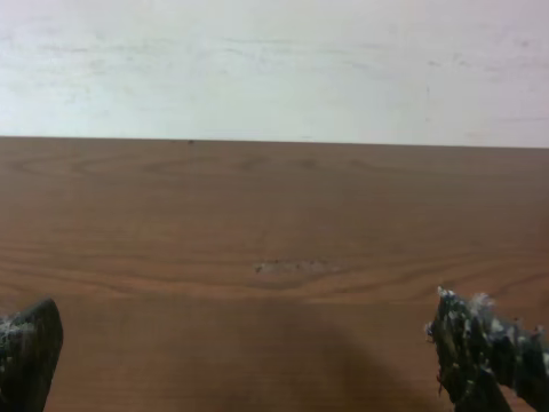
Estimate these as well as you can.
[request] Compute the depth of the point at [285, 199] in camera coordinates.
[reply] The depth is 0.476 m.
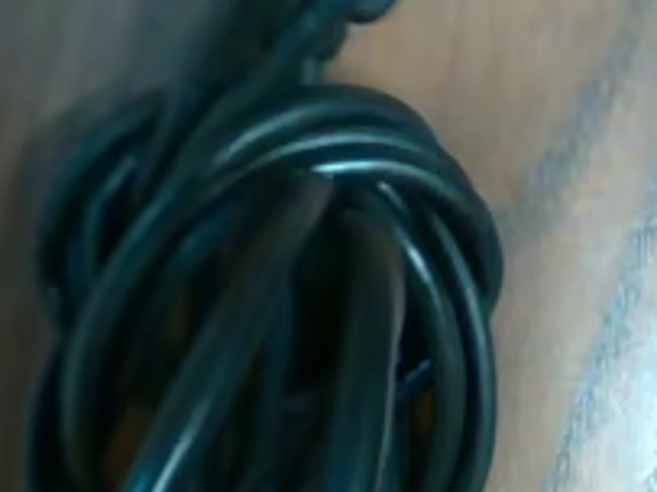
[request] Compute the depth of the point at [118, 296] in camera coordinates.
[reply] The depth is 0.167 m.
